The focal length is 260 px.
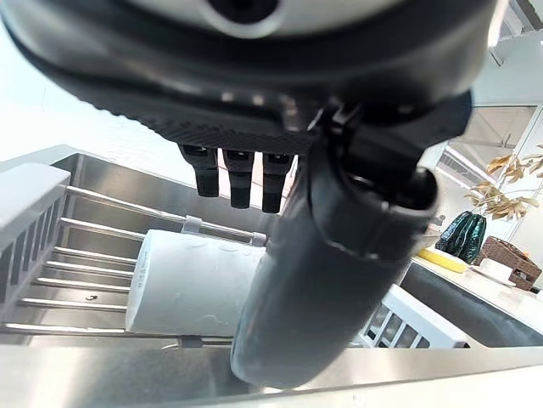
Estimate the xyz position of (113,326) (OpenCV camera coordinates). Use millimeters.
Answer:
(-132, 88, 203)

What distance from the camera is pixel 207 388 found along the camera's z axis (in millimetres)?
90

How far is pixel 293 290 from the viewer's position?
2.46 inches

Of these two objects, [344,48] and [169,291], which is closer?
[344,48]

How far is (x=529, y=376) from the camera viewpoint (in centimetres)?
19.6

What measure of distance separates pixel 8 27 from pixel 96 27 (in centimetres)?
1.8

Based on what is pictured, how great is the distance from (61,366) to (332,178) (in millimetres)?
103

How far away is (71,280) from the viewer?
238 mm

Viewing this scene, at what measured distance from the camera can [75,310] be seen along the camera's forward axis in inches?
7.77

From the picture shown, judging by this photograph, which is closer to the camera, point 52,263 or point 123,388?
point 123,388

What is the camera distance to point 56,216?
21.9 cm

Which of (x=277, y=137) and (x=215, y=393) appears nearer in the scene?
(x=277, y=137)

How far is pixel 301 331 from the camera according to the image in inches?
2.60

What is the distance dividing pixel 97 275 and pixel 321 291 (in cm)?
24.7

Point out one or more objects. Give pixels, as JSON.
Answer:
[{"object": "white cup", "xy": [191, 284]}]

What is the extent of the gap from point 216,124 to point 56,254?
10.40 inches

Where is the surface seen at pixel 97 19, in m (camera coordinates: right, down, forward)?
(-0.030, -0.031, 0.041)

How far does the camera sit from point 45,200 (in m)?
0.18
